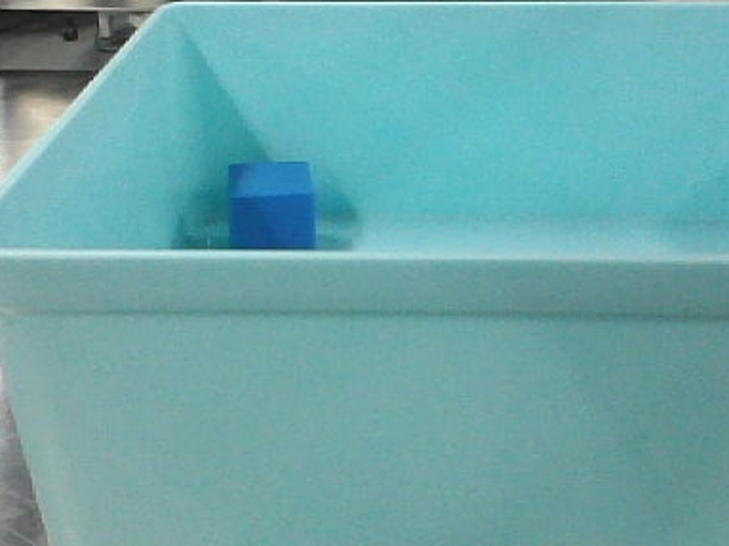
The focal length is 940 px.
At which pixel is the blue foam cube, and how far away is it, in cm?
(275, 204), 37.7 cm
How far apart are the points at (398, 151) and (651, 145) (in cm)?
11.3
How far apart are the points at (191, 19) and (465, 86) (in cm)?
12.4
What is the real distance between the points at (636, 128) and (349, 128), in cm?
12.8
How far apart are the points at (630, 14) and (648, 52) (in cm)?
1.8
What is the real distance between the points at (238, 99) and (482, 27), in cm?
11.2
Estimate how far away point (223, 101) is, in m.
0.420
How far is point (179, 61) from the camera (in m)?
0.412
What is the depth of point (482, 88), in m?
0.412
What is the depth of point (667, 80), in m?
0.410
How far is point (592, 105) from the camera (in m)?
0.412
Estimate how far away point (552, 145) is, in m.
0.419
